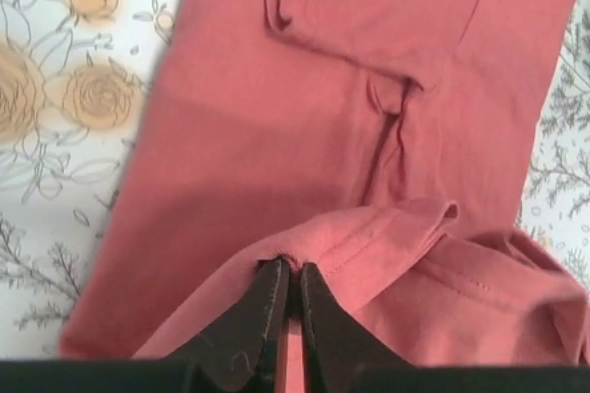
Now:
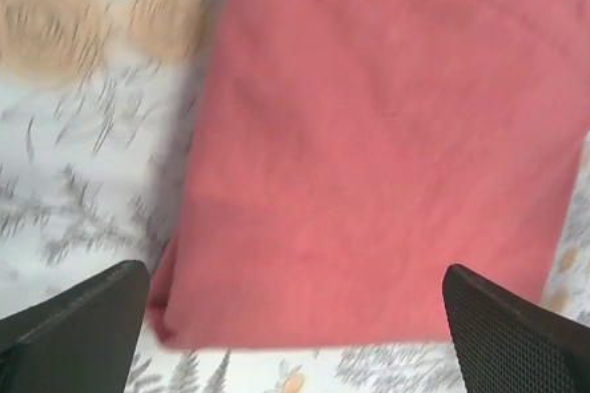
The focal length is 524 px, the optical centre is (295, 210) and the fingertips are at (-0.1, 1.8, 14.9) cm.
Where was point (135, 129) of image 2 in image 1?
[61, 186]
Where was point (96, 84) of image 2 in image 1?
[29, 145]
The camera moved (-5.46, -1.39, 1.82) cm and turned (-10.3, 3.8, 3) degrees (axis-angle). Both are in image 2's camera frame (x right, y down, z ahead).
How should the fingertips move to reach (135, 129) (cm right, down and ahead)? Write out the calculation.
Same point in image 1: (61, 186)
Lens distortion: small
Corrected for the turn = (61, 186) rotated by (10.3, -3.8, -3) degrees = (8, 101)
Parallax in x = 8 - 135 = -127 px
Pixels from centre = 8 - 295 = -287 px
Depth = (focal length * move right - pixels from centre * move ahead) / parallax = (524 * (-5.46) - (-287) * 1.82) / (-127) = (-2861.04 - (-522.34)) / (-127) = -2338.7 / (-127) = 18.4 cm
Right of the camera = (x - centre x) * depth / focal length = (135 - 295) * 18.4 / 524 = -5.6 cm
Down from the camera = (y - centre y) * depth / focal length = (129 - 210) * 18.4 / 524 = -2.8 cm
Offset = (right, down, depth) - fingertips = (-5.6, -2.8, 18.4) - (-0.1, 1.8, 14.9) = (-5.5, -4.6, 3.5) cm
If I closed now, would that point be between the fingertips? no
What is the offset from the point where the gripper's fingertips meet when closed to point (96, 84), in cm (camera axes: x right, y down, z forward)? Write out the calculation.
Same point in image 1: (29, 145)
Lens distortion: small
Corrected for the turn = (29, 145) rotated by (10.3, -3.8, -3) degrees = (-34, 58)
Parallax in x = -34 - 96 = -130 px
Pixels from centre = -34 - 295 = -329 px
Depth = (focal length * move right - pixels from centre * move ahead) / parallax = (524 * (-5.46) - (-329) * 1.82) / (-130) = (-2861.04 - (-598.78)) / (-130) = -2262.26 / (-130) = 17.4 cm
Right of the camera = (x - centre x) * depth / focal length = (96 - 295) * 17.4 / 524 = -6.6 cm
Down from the camera = (y - centre y) * depth / focal length = (84 - 210) * 17.4 / 524 = -4.2 cm
Offset = (right, down, depth) - fingertips = (-6.6, -4.2, 17.4) - (-0.1, 1.8, 14.9) = (-6.5, -6.0, 2.5) cm
If I closed now, would that point be between the fingertips? no
